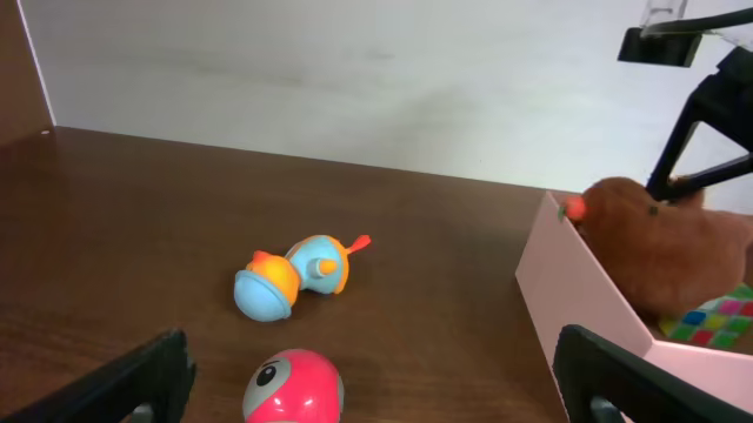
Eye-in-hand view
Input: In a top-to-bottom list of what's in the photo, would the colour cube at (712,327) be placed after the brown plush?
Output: Yes
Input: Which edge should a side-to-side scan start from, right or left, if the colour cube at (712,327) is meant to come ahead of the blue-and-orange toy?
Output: Right
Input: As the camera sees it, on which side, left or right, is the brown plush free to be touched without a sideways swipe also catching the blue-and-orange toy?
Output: Right
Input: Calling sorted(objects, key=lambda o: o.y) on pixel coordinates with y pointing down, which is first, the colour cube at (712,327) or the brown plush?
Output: The brown plush
